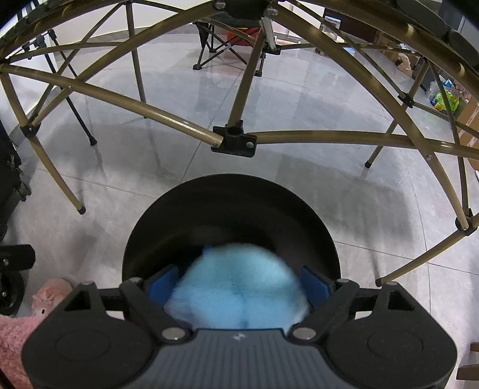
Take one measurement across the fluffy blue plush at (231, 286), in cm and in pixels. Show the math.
Actual size: about 6.8 cm
Opposite edges: (175, 286), (301, 286)
Size in pixels = 301 - 175 = 126 px
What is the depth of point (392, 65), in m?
1.815
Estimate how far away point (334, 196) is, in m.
0.604
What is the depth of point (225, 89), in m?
0.837
